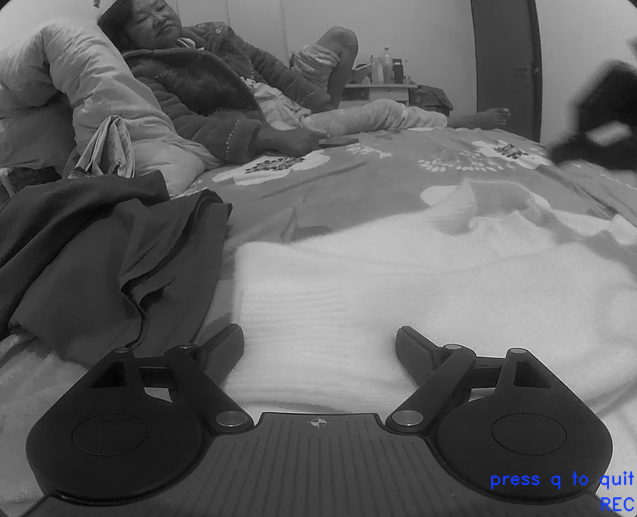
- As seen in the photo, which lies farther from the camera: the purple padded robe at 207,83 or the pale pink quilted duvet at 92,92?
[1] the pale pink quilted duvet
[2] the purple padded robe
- 2
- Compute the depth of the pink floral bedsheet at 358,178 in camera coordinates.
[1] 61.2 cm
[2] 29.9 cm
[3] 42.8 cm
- 3
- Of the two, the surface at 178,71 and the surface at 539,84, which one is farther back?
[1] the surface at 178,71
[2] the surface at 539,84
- 2
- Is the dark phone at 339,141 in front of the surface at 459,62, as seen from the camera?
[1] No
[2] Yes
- 2
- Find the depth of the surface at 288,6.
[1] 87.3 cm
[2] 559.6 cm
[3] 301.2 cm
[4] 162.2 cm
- 4
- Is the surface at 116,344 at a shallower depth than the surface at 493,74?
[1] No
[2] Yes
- 2
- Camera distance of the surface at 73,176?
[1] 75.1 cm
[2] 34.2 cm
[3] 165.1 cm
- 2
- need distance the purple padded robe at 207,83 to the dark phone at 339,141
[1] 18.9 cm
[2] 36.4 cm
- 2
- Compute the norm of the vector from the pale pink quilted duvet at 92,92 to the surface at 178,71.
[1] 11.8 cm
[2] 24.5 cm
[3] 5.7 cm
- 2
